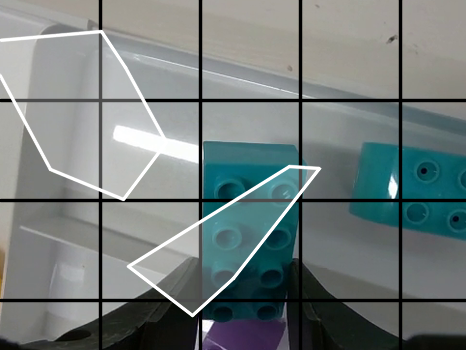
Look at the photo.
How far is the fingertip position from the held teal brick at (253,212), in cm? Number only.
3.1
